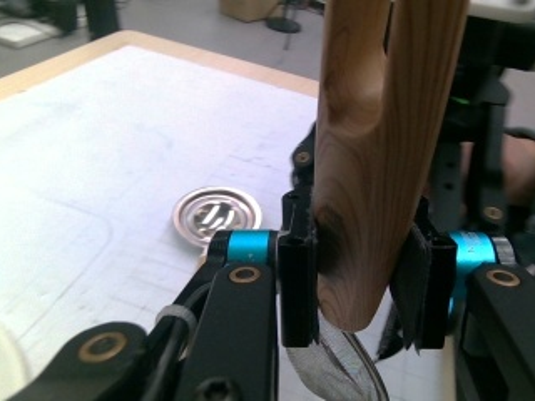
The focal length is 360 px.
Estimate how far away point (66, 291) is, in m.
0.253
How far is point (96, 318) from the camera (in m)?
0.243
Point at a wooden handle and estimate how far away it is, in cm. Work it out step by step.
Location: (373, 162)
Edge pixels: (315, 158), (429, 167)
Size in pixels = √((429 − 315)² + (167 − 158)²) = 114 px
Real size ≈ 2.3 cm
Depth = focal length × real size ÷ size in pixels = 360 × 2.3 ÷ 114 = 7.3 cm
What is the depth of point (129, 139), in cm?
39.5
